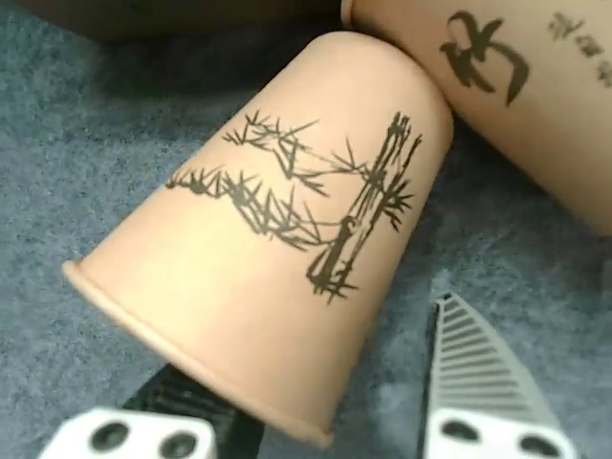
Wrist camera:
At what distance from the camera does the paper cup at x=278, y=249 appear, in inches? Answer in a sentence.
Its depth is about 3.3 inches.

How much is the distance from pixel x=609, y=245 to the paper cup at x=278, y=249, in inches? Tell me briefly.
About 4.5 inches.

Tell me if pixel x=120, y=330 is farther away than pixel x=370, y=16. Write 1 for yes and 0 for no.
1

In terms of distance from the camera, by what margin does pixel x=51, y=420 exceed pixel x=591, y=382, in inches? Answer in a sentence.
It's 2.9 inches deeper.

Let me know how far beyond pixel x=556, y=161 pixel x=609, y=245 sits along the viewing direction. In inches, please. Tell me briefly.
1.4 inches farther.

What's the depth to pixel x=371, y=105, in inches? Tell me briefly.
Depth: 4.0 inches.

